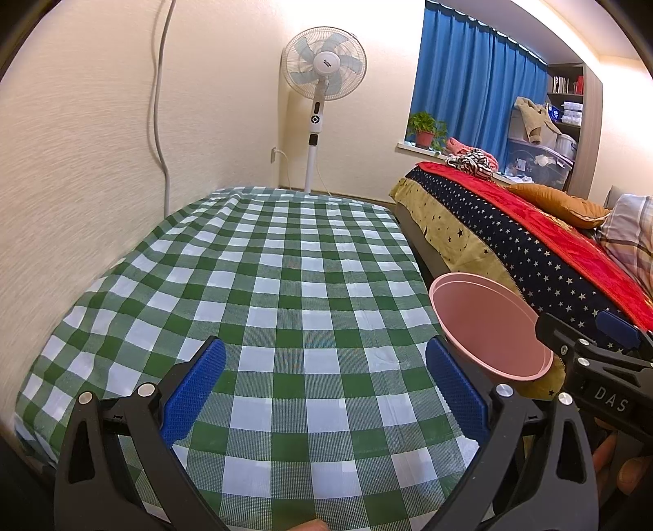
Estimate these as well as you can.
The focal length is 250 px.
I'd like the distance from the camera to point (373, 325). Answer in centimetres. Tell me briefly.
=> In camera coordinates, point (373, 325) has a depth of 27.6 centimetres.
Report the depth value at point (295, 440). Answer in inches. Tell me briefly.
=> The range from the camera to point (295, 440) is 6.1 inches.
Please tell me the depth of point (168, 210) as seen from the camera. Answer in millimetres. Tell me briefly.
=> In this image, the depth of point (168, 210) is roughly 416 millimetres.
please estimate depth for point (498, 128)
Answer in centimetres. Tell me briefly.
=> The distance from the camera to point (498, 128) is 181.0 centimetres.
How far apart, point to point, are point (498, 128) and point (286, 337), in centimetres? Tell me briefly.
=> From point (498, 128) to point (286, 337) it is 278.2 centimetres.
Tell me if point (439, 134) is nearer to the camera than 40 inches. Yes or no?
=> No
